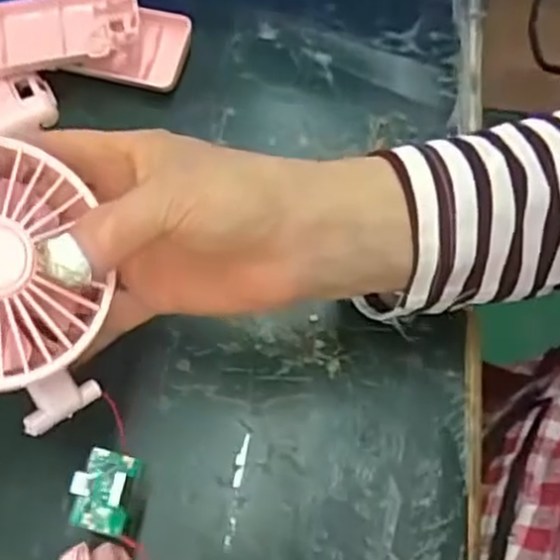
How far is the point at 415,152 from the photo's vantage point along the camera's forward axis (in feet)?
0.980

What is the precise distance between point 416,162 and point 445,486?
140 mm

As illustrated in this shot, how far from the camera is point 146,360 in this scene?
0.347 m

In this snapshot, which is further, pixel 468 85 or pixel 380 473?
pixel 468 85

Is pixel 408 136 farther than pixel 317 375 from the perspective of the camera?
Yes

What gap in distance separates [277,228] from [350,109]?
176mm

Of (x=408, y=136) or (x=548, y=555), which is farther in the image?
(x=408, y=136)

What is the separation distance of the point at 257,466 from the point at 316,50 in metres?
0.243

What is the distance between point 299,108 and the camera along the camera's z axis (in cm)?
42.1

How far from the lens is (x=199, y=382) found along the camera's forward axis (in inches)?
13.40

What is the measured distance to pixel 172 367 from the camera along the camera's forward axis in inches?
13.53

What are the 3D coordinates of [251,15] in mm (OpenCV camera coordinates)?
(-18, -156, 447)

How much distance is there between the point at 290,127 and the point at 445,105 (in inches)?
3.36

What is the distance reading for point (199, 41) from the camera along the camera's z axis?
43.6 cm

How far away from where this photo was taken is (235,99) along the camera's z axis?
1.378ft

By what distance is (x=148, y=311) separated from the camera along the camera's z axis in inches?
11.85

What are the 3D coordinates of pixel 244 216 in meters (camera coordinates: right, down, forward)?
(-0.013, -0.022, 0.259)

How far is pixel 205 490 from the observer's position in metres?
0.323

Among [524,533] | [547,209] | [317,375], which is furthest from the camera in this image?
[317,375]

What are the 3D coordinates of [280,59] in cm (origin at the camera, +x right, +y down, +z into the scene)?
(-0.1, -12.6, 43.4)

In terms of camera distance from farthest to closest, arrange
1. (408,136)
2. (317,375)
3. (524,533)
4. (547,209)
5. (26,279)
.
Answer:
(408,136) → (317,375) → (547,209) → (524,533) → (26,279)

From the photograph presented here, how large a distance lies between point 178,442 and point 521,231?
0.172 metres

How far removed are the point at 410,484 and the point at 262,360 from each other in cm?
8.7
